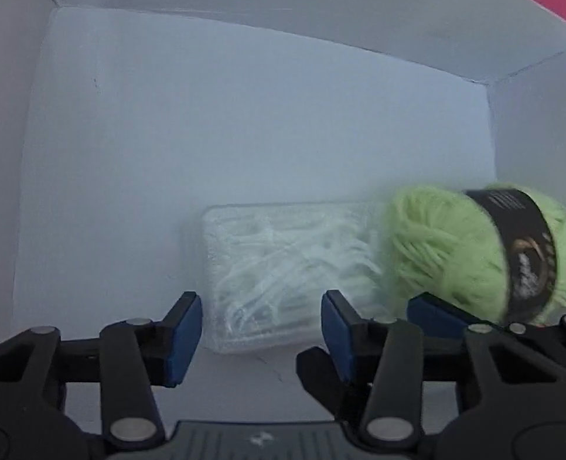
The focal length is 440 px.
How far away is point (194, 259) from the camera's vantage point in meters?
0.195

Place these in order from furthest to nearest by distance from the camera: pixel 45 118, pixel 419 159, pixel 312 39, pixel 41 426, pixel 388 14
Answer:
1. pixel 419 159
2. pixel 312 39
3. pixel 388 14
4. pixel 45 118
5. pixel 41 426

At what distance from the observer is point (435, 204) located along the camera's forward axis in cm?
18.4

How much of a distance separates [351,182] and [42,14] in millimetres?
177

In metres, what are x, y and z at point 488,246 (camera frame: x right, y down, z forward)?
(0.086, 0.008, 0.169)

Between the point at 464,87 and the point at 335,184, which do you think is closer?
the point at 335,184

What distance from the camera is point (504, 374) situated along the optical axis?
0.085 meters

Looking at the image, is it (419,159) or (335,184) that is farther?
(419,159)

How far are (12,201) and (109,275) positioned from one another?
2.12 inches

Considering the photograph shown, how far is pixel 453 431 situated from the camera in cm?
6.0

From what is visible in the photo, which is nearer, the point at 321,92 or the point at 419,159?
the point at 321,92

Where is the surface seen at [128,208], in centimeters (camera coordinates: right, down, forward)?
(-6.9, -0.9, 18.6)

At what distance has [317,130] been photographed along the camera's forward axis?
0.730 ft

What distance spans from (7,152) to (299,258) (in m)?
0.125

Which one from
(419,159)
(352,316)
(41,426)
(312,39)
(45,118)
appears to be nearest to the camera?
(41,426)

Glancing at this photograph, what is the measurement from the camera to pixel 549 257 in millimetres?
181

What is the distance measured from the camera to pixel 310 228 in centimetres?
18.0

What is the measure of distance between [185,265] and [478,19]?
19.0 cm

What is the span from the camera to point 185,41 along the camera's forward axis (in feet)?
0.655

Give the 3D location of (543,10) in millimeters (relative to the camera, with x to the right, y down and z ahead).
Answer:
(134, -107, 172)

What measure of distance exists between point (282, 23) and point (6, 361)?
0.199m

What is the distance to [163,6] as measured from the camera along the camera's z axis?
18.9 cm

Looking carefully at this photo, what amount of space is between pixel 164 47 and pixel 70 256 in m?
0.109
